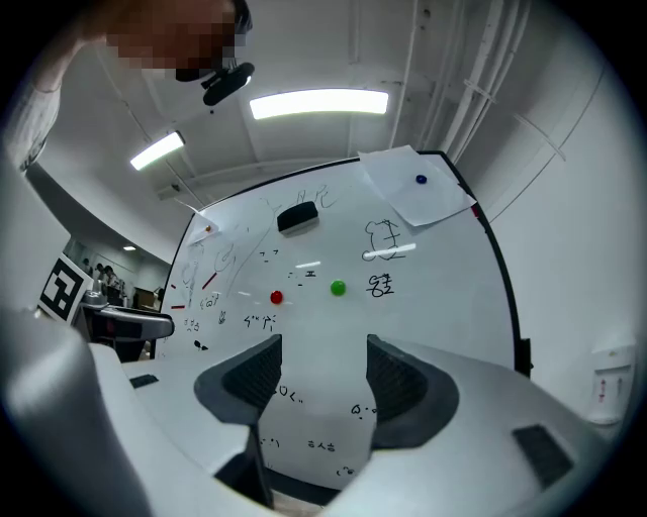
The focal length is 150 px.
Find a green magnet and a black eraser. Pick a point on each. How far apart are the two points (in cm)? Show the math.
Green magnet: at (338, 288), depth: about 29.7 cm
Black eraser: at (304, 214), depth: about 37.1 cm
Gap across the image: about 18.5 cm
Depth gap = 37.1 - 29.7 = 7.4 cm
Total distance = sqrt(gap across the image^2 + depth gap^2) = sqrt(18.5^2 + 7.4^2) = 19.9 cm
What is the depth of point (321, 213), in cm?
39.8
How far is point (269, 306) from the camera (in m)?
0.33
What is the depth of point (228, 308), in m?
0.37
